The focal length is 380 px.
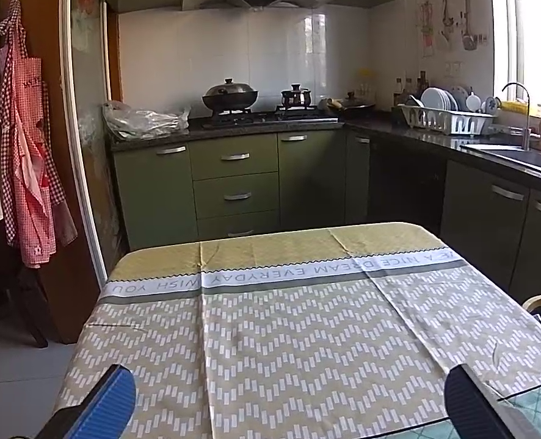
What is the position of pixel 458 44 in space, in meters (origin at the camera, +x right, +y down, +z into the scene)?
(0.989, -0.982, 1.699)

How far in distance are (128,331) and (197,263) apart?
0.199 meters

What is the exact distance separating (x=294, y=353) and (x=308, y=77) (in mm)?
2335

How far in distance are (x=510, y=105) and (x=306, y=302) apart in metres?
1.554

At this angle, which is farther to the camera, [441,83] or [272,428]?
[441,83]

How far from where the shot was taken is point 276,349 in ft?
1.305

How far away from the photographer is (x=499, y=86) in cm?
153.1

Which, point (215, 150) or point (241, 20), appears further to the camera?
point (241, 20)

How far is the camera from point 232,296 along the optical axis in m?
0.510

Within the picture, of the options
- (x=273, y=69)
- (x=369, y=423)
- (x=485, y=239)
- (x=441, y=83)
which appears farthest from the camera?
(x=273, y=69)

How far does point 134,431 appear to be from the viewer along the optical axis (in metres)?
0.288

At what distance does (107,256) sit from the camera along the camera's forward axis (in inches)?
61.49

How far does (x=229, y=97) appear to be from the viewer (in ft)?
6.654

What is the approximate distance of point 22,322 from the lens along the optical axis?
5.465ft

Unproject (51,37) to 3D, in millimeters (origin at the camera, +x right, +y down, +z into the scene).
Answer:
(-796, -689, 1087)

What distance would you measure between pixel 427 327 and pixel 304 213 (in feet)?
5.813

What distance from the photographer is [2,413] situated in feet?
3.493

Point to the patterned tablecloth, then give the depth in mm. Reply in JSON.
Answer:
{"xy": [294, 347], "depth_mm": 398}
